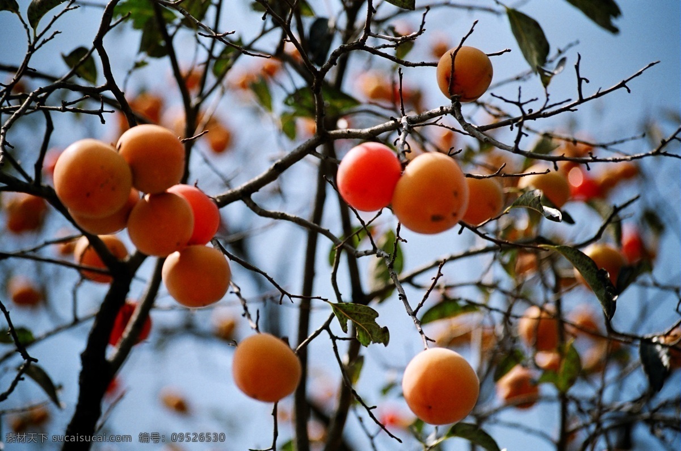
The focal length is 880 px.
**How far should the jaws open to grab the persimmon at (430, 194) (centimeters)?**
5.9cm

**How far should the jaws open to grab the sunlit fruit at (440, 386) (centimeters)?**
6.1cm

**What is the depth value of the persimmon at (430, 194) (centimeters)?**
62.5cm

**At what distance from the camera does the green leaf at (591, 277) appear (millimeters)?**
724mm

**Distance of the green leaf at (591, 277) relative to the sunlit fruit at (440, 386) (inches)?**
6.3in

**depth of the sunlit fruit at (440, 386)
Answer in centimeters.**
67.3cm

